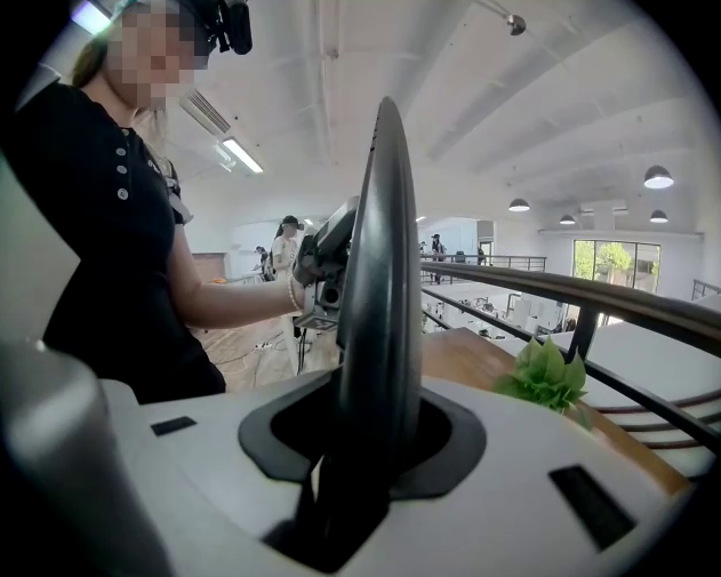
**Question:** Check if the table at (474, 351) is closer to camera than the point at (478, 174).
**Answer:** Yes

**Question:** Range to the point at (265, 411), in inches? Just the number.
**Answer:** 2.2

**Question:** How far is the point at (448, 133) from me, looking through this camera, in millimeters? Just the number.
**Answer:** 2448

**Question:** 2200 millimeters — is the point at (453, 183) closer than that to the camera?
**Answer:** No

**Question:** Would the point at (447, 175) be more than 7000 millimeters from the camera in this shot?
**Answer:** No

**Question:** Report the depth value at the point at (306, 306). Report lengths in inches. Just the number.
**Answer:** 8.7

